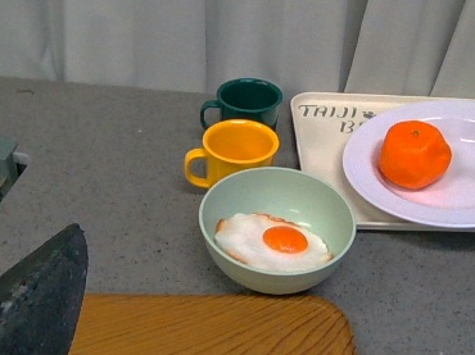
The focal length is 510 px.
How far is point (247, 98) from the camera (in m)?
0.62
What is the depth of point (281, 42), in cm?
68.5
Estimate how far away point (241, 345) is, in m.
0.38
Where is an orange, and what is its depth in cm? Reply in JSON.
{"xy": [414, 158], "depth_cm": 53.3}
